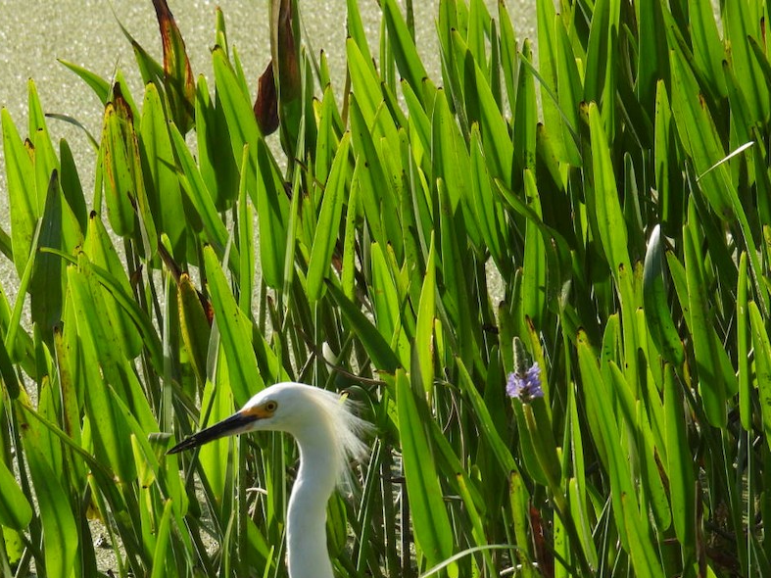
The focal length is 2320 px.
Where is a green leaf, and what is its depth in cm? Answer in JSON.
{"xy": [422, 476], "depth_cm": 167.5}
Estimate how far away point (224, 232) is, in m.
2.08
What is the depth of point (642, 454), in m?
1.67
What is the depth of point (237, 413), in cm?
188.5
